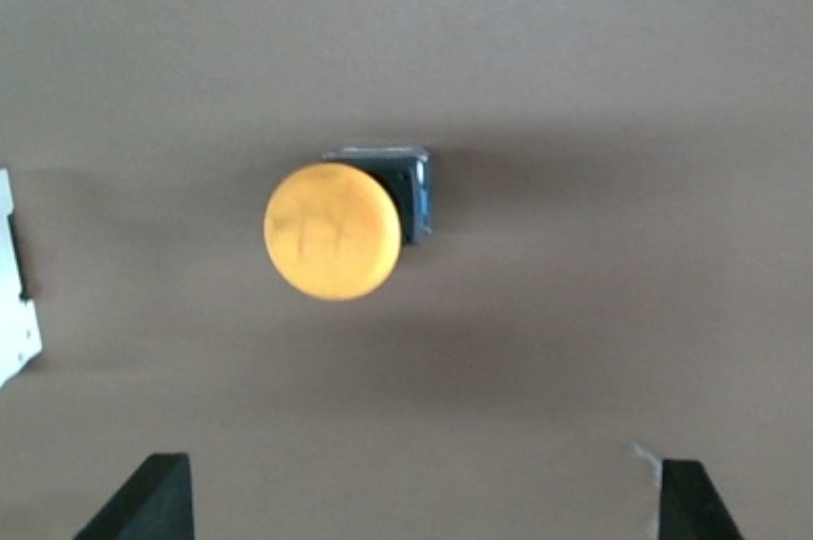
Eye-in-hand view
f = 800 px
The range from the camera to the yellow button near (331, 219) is 22.1 cm.
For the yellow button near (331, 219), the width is 3.8 cm.
